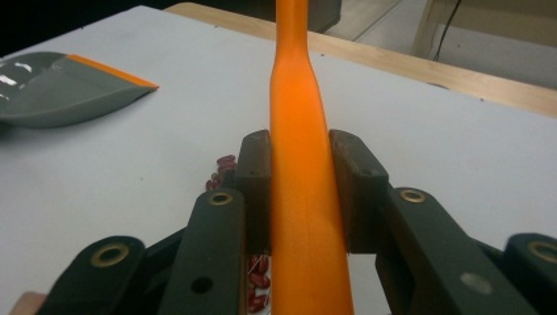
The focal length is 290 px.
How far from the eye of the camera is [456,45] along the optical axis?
138.5 cm

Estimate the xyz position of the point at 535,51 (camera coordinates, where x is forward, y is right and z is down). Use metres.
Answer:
(1.212, 1.103, -0.456)

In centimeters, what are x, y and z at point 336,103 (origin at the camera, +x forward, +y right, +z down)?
(32.1, 6.7, -6.2)

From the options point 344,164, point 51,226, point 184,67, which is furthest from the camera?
point 184,67

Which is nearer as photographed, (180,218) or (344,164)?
(344,164)

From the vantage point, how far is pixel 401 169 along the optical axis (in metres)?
0.251

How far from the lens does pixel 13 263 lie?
20.0cm

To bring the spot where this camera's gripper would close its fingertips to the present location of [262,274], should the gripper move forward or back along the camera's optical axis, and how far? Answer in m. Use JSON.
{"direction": "forward", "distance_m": 0.077}

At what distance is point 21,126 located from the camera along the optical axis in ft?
0.996

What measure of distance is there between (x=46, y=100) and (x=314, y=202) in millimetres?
389

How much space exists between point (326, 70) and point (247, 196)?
1.068 ft

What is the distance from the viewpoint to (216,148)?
274mm

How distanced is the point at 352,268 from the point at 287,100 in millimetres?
142

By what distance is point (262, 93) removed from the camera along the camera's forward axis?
33.6 cm

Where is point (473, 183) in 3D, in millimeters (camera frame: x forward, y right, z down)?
(239, 166, 21)

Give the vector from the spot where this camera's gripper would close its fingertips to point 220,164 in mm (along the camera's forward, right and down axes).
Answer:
(146, -61, -3)

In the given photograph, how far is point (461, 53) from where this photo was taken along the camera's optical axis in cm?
140.9

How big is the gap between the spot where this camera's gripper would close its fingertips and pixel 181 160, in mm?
181

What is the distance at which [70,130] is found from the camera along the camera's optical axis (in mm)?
300

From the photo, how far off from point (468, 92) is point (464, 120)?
0.303 ft

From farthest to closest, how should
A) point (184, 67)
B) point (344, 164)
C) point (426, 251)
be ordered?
point (184, 67) > point (344, 164) > point (426, 251)

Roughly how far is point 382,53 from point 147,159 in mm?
371

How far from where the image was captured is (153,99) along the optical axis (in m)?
0.334

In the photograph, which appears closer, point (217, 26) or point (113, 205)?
point (113, 205)

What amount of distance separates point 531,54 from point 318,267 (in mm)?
1654

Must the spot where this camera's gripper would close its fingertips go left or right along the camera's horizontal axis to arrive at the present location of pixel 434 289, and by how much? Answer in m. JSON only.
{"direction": "right", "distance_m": 0.019}

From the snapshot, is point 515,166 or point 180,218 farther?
point 515,166
